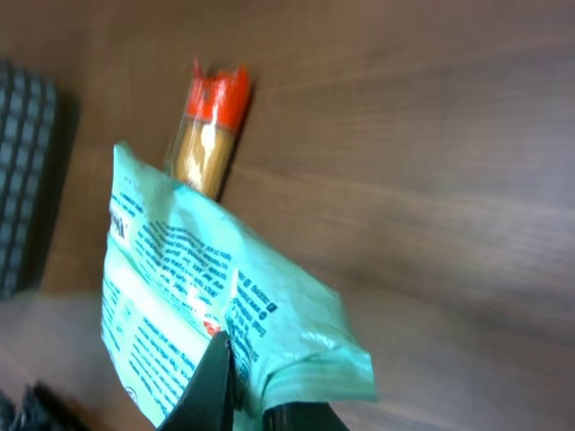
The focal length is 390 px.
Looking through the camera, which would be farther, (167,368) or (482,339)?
(482,339)

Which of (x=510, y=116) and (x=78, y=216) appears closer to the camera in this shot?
(x=510, y=116)

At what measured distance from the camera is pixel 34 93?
51.2 centimetres

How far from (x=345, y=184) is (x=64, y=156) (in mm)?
458

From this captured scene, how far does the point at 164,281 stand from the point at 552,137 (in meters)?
0.285

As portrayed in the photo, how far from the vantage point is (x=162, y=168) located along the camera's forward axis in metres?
0.470

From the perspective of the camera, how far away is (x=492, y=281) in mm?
288

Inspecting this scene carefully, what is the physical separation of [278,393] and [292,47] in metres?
0.385

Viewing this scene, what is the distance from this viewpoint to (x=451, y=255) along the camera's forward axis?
30.3cm

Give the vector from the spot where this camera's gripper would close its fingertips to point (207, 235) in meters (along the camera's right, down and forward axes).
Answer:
(-0.014, -0.029, 0.013)

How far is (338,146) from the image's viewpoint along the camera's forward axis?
35.8cm

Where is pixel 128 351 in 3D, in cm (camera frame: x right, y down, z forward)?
(-4.8, 4.1, 11.4)

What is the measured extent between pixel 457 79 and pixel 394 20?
0.263 ft

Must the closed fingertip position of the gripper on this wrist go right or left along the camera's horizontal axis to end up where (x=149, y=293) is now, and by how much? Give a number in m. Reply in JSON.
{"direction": "left", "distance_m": 0.032}

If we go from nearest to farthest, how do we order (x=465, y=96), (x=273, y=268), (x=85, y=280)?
(x=273, y=268) < (x=465, y=96) < (x=85, y=280)

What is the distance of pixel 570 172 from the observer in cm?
27.3

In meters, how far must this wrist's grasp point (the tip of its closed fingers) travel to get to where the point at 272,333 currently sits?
0.019

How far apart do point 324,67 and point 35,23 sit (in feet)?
2.140

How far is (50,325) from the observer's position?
1.827 feet

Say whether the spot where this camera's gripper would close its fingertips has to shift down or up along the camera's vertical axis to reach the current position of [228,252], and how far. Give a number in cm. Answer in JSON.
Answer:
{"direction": "up", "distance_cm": 2.5}

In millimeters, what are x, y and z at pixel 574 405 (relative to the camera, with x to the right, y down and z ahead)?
(179, 119, 259)

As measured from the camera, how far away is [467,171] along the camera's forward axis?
304 millimetres

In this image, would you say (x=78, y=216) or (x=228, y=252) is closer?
(x=228, y=252)

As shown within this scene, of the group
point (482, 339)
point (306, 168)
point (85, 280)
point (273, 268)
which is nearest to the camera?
point (273, 268)

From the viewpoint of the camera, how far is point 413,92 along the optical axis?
0.330m

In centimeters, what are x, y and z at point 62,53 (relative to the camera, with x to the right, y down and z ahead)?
(-38.5, -27.9, 62.8)

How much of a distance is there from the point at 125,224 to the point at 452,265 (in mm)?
254
